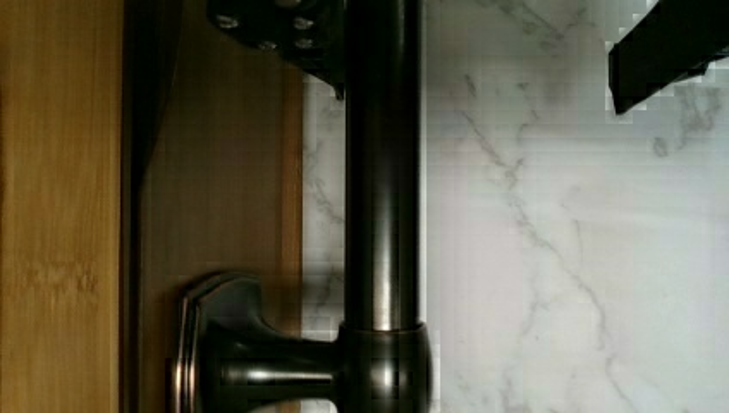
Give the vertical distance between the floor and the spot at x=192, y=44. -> Its height is 97 mm.
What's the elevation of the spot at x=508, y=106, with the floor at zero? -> Its height is 0 mm.
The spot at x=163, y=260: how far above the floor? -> Its height is 109 mm.
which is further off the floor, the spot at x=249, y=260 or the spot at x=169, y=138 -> The spot at x=169, y=138 is higher.
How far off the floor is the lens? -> It's 227 mm up.
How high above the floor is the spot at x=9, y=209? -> Its height is 133 mm.
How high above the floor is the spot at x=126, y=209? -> It's 124 mm up.
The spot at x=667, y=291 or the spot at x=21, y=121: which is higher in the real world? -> The spot at x=21, y=121 is higher.
